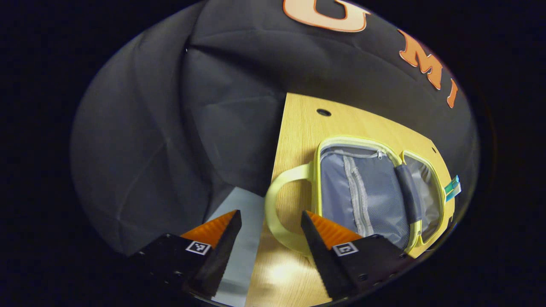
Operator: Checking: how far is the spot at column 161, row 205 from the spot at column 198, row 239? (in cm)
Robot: It comes to 55.7 centimetres.
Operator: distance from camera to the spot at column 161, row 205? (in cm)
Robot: 39.6 centimetres or so.
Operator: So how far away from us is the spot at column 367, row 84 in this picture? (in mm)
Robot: It's roughly 335 millimetres from the lens.
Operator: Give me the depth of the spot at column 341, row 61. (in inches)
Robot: 11.4 inches.
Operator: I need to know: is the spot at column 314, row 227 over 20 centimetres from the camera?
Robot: No.
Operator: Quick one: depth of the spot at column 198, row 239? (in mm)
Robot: The depth is 69 millimetres.
